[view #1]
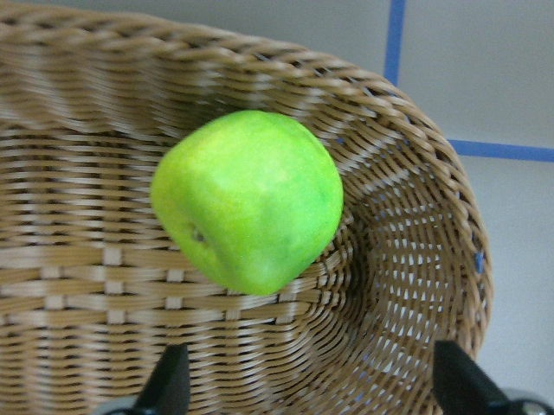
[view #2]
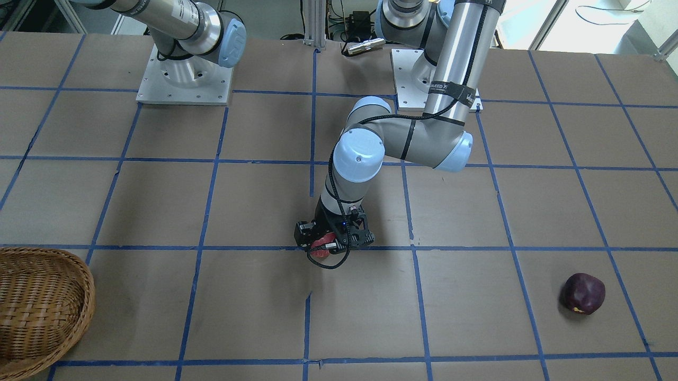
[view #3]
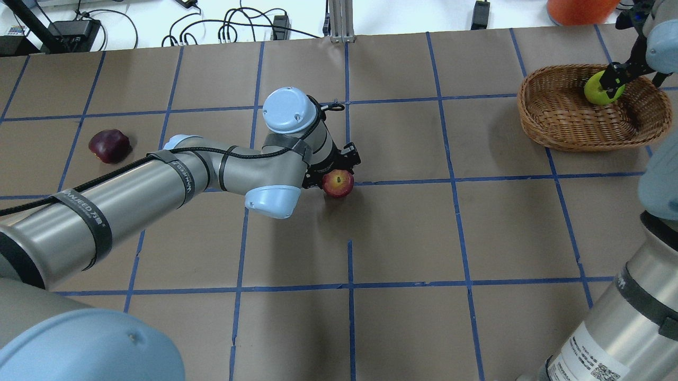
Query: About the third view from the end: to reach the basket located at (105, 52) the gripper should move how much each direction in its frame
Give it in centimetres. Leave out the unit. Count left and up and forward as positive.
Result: +8.1, +11.9, +1.2
